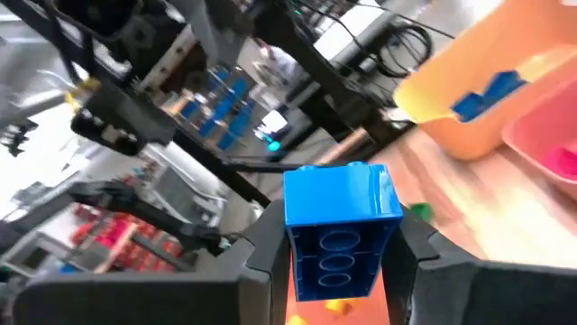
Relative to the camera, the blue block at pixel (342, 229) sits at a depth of 80 mm.
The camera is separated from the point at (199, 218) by 2676 mm.
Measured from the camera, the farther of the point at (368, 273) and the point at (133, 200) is the point at (133, 200).
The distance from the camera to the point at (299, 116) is 1155 mm.
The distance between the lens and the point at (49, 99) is 3104 mm.
